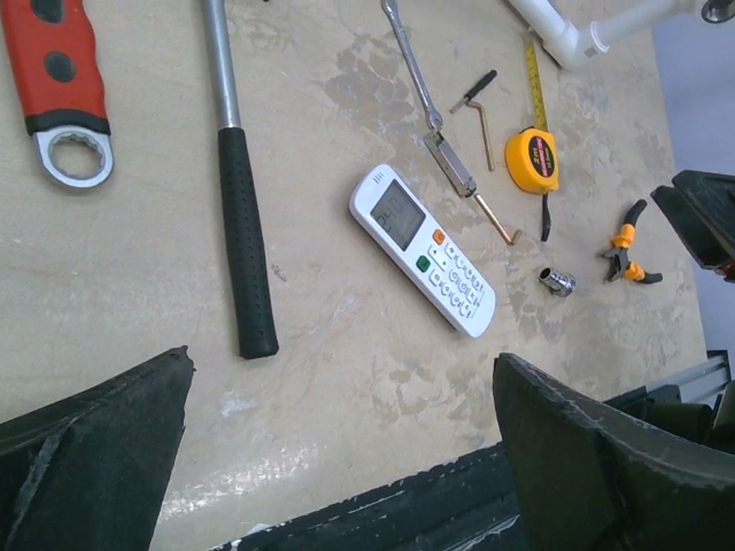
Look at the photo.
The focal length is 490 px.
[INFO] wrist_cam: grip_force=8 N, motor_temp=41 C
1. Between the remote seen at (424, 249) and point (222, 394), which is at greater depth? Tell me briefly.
The remote seen at (424, 249), I'd say.
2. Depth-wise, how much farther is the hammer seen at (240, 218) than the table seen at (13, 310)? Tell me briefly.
About 5.7 cm further away.
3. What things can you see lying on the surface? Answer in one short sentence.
I can see a white remote, a red-handled wrench, a black-gripped metal tool, a ratchet wrench, a tape measure, pliers, a metal socket and a few small tools.
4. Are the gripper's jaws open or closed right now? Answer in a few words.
They are open.
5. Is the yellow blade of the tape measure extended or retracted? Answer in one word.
Extended
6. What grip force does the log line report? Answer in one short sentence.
The log line reports a grip force of 8 N.
